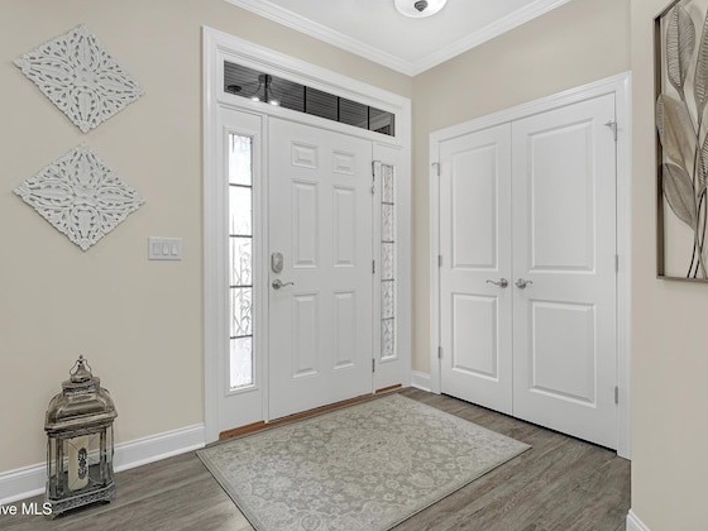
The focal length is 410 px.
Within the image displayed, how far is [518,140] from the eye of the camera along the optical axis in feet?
9.00

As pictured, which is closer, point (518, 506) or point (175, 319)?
point (518, 506)

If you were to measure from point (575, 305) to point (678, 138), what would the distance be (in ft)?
4.44

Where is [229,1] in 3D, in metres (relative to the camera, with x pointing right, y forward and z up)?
(-0.76, 2.44, 1.61)

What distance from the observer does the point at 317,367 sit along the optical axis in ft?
9.41

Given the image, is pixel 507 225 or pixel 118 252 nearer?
pixel 118 252

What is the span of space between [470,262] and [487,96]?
3.92ft

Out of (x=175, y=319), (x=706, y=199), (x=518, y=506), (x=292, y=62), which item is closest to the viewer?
(x=706, y=199)

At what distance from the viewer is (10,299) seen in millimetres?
1791

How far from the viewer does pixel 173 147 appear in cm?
224

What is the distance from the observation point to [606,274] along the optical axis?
7.77 feet

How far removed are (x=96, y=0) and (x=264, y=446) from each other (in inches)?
99.2

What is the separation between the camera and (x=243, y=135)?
8.25 feet

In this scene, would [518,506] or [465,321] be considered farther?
[465,321]

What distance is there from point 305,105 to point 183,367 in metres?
1.88

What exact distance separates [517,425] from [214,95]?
9.19ft

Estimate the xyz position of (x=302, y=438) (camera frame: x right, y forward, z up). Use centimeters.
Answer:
(-31, 242, -103)

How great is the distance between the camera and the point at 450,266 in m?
3.19

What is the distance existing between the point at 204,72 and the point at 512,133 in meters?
2.01

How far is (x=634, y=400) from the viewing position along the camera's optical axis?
155cm

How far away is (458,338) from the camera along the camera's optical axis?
3.15 meters

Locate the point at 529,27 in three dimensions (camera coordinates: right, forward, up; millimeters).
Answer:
(1153, 2710, 1573)

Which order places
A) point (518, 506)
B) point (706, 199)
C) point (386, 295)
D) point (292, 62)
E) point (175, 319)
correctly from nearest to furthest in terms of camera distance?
1. point (706, 199)
2. point (518, 506)
3. point (175, 319)
4. point (292, 62)
5. point (386, 295)
